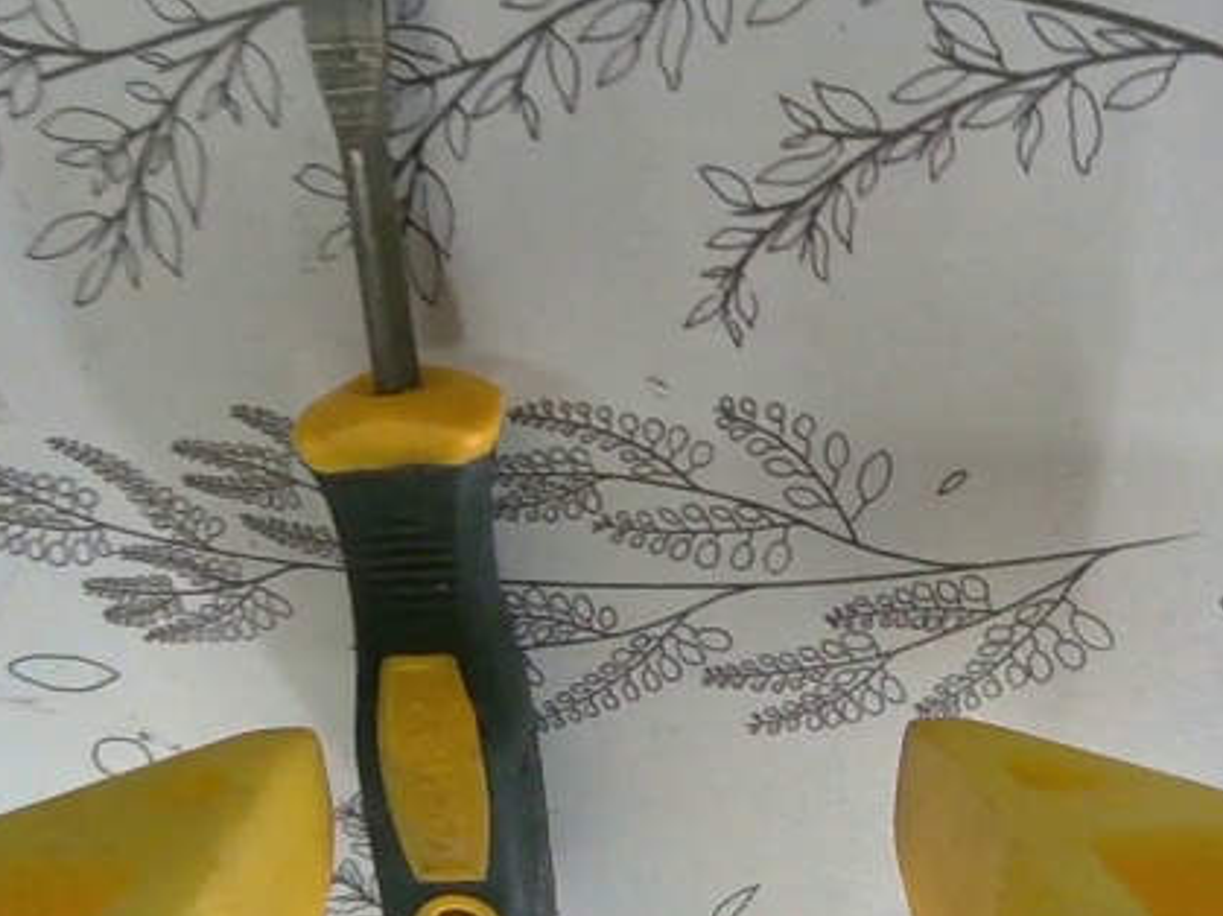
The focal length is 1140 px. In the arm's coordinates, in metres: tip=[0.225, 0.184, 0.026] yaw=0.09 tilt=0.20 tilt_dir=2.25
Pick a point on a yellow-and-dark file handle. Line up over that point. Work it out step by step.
Yellow-and-dark file handle: pixel (413, 669)
Spot straight below the gripper: (631, 677)
Offset right in the picture ≈ -0.018 m
Offset up in the picture ≈ 0.006 m
Picture right, in the arm's axes = (cos(yaw), sin(yaw)) = (cos(0.09), sin(0.09)) = (0.996, 0.090)
Picture up, in the arm's axes = (-sin(yaw), cos(yaw)) = (-0.090, 0.996)
Move = offset right × picture right + offset up × picture up = -0.018 × (0.996, 0.090) + 0.006 × (-0.090, 0.996) = (-0.018, 0.004) m
Goal = tip + move = (0.225, 0.184) + (-0.018, 0.004) = (0.207, 0.188) m
Distance to move = √((-0.018)² + 0.004²) = 0.018 m
Lined up before the move (within 0.02 m)? 0.018 < 0.02, so yes
